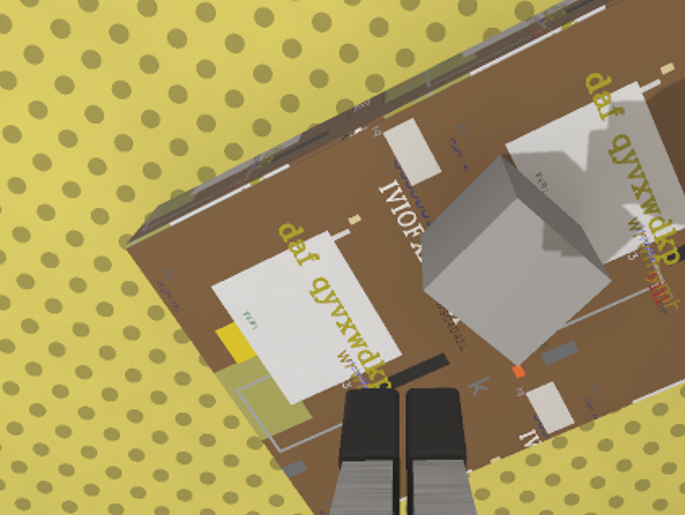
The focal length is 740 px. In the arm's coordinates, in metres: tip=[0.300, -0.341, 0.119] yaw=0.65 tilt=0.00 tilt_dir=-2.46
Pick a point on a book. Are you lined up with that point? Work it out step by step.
Book: pixel (374, 176)
Spot straight below the gripper: (403, 174)
Error right in the image ≈ -0.009 m
Error up in the image ≈ -0.001 m
Image right, in the arm's axes = (cos(yaw), sin(yaw)) = (cos(0.65), sin(0.65)) = (0.796, 0.605)
Image up, in the arm's axes = (-sin(yaw), cos(yaw)) = (-0.605, 0.796)
Move = error right · image right + error up · image up = -0.009 · (0.796, 0.605) + (-0.001) · (-0.605, 0.796) = (-0.007, -0.006) m
Goal = tip + move = (0.300, -0.341) + (-0.007, -0.006) = (0.293, -0.347) m
Length of the move = √((-0.007)² + (-0.006)²) = 0.009 m
Lined up (within 0.02 m)? 0.009 < 0.02, so yes
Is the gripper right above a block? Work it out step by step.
Block: pixel (510, 262)
Spot straight below the gripper: (403, 174)
Error right in the image ≈ 0.029 m
Error up in the image ≈ -0.012 m
Image right, in the arm's axes = (cos(yaw), sin(yaw)) = (cos(0.65), sin(0.65)) = (0.796, 0.605)
Image up, in the arm's axes = (-sin(yaw), cos(yaw)) = (-0.605, 0.796)
Move = error right · image right + error up · image up = 0.029 · (0.796, 0.605) + (-0.012) · (-0.605, 0.796) = (0.030, 0.008) m
Goal = tip + move = (0.300, -0.341) + (0.030, 0.008) = (0.330, -0.333) m
Length of the move = √(0.030² + 0.008²) = 0.031 m
Lined up (within 0.02 m)? 0.031 ≥ 0.02, so no
